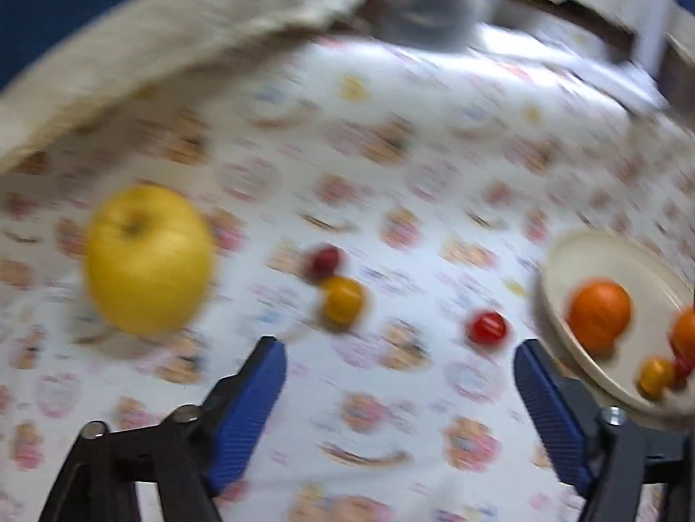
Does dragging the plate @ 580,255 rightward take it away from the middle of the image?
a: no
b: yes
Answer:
b
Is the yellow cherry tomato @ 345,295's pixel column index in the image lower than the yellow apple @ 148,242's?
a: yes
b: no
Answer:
b
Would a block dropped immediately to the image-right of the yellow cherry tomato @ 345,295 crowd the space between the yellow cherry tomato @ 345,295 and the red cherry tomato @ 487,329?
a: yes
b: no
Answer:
a
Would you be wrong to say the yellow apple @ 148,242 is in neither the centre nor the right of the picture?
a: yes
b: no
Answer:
b
